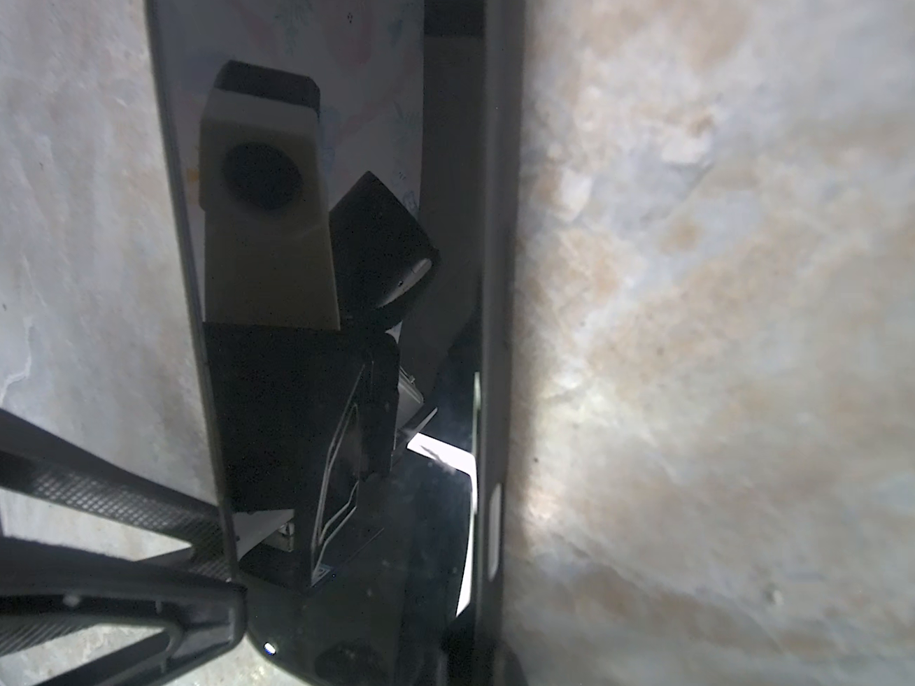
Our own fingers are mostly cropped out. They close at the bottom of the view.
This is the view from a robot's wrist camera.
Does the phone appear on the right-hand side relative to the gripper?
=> nope
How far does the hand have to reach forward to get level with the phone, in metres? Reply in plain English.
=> Along the tool axis, the phone sits beyond the tool tip by 0.035 m.
